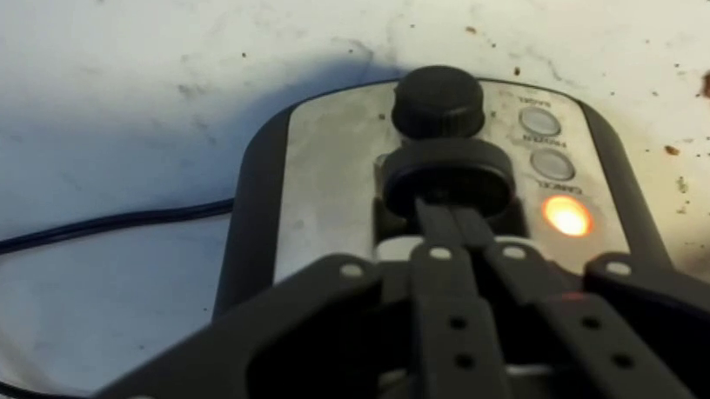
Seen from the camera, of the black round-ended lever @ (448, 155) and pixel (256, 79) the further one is pixel (256, 79).
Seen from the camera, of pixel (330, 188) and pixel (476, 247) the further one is pixel (330, 188).
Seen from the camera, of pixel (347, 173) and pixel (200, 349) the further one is pixel (347, 173).
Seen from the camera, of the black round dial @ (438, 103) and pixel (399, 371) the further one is the black round dial @ (438, 103).
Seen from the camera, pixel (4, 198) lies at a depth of 29.3 centimeters.
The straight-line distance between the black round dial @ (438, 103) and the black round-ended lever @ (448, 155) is 2.0 centimeters.
